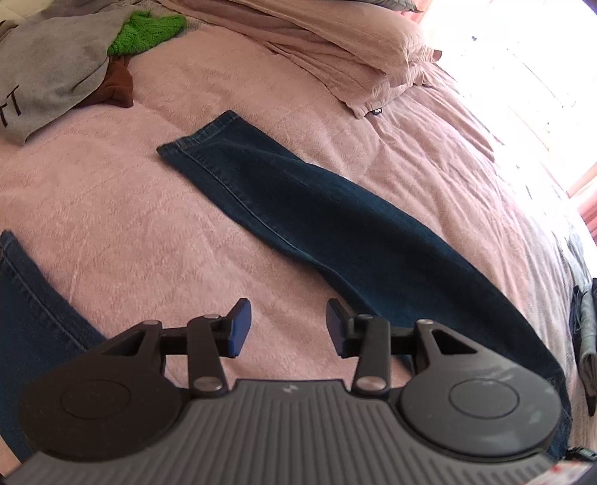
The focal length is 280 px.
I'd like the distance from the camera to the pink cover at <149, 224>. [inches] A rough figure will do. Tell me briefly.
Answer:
The camera is 9 in from the pink cover at <149, 224>.
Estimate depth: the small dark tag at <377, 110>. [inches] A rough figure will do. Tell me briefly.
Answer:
Estimated at 19 in.
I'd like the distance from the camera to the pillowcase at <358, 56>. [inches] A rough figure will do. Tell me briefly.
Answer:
It's roughly 17 in from the lens.
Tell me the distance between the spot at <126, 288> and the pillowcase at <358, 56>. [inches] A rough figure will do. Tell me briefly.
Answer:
Roughly 20 in in a straight line.
